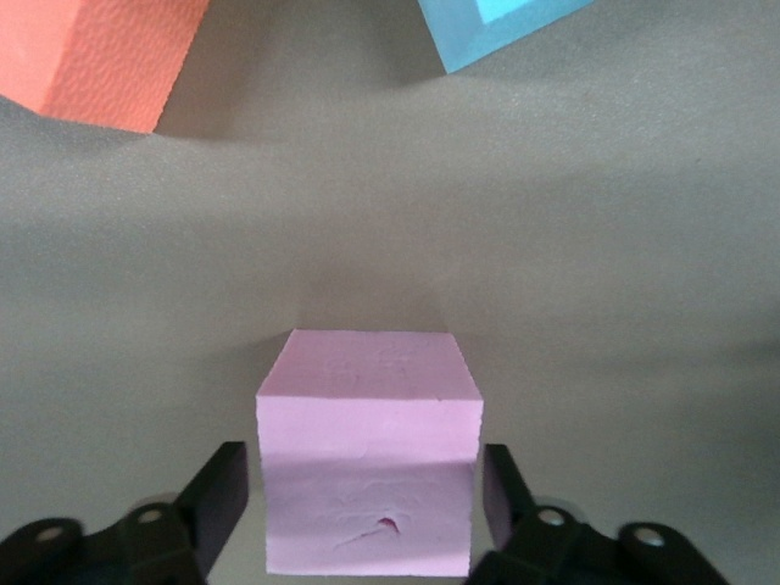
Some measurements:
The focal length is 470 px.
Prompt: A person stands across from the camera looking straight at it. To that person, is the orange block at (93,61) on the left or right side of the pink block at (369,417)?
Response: Right

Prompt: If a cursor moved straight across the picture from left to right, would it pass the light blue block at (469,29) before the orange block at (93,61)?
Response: No

